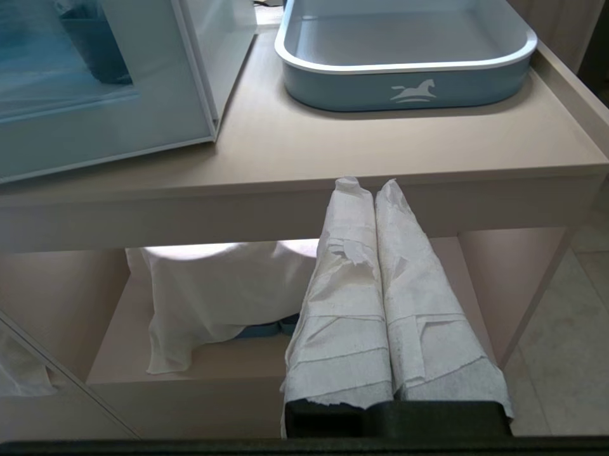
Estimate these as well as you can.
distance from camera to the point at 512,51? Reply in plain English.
Roughly 22.2 inches from the viewpoint.
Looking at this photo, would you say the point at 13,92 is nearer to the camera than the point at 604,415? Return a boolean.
True
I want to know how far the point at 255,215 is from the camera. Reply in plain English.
I'd estimate 19.2 inches.
